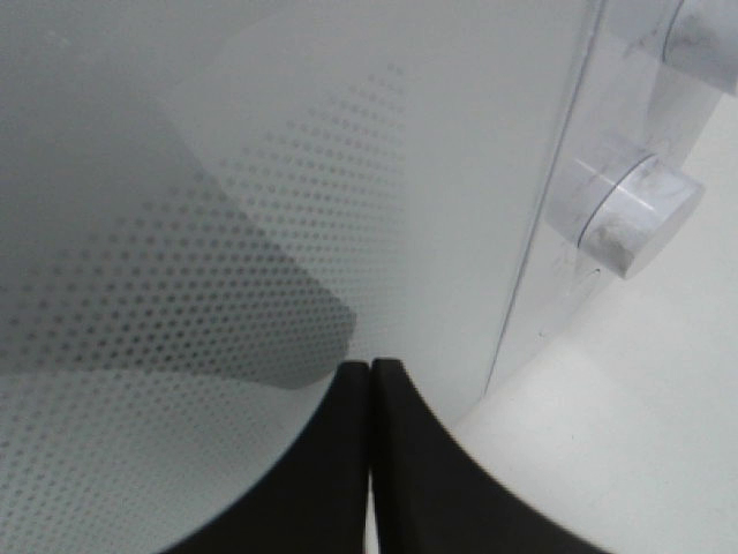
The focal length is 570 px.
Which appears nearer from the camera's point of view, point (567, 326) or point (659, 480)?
point (659, 480)

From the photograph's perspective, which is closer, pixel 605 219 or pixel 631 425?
pixel 605 219

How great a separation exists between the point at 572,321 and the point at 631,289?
40 millimetres

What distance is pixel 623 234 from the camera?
181 mm

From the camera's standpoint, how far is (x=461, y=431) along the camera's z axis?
270 mm

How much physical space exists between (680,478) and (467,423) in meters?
0.094

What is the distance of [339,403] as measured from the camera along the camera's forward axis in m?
0.096

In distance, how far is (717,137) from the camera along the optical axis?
37.2 centimetres

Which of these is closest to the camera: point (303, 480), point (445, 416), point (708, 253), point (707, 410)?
point (303, 480)

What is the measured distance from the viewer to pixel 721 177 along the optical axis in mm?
352

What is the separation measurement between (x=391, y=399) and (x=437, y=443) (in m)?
0.015

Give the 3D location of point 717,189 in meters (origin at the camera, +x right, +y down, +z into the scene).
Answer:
(0.211, -0.037, 0.346)

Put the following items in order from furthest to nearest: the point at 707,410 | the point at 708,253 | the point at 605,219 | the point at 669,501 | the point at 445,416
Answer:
1. the point at 708,253
2. the point at 707,410
3. the point at 669,501
4. the point at 445,416
5. the point at 605,219

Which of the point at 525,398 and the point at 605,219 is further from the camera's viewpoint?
the point at 525,398

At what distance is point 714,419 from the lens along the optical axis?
267 millimetres

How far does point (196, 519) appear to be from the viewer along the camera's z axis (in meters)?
0.127

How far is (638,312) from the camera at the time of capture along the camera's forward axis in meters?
0.302

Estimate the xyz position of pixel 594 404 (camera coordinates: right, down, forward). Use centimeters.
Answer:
(10.9, 7.3, 27.4)

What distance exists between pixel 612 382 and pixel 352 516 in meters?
0.250

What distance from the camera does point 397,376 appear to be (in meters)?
0.107

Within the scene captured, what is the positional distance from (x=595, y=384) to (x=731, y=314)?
8.5cm

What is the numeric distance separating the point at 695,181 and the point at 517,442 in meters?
0.143

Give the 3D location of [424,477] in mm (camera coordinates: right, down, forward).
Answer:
(8, 29, 75)
